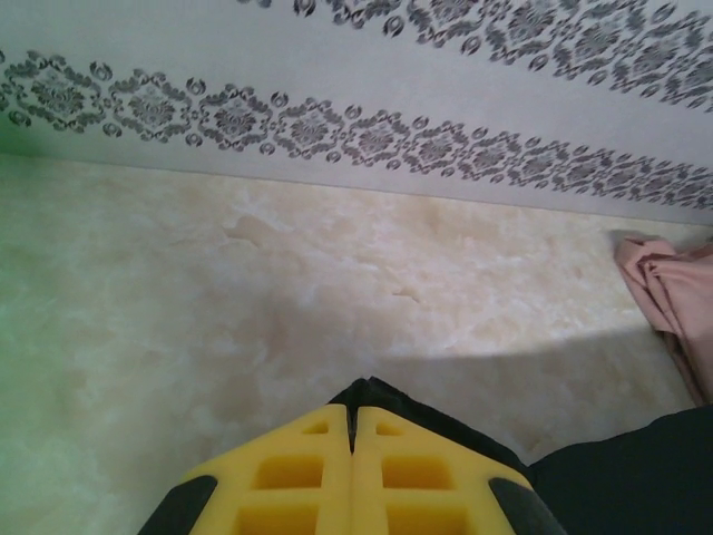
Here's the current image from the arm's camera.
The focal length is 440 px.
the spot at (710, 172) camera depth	0.493 m
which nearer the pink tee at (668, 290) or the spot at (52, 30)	the spot at (52, 30)
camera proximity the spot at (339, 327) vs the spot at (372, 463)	the spot at (372, 463)
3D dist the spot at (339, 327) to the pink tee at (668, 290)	0.392 m
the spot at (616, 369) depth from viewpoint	0.457 m
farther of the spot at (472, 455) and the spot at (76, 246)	the spot at (76, 246)
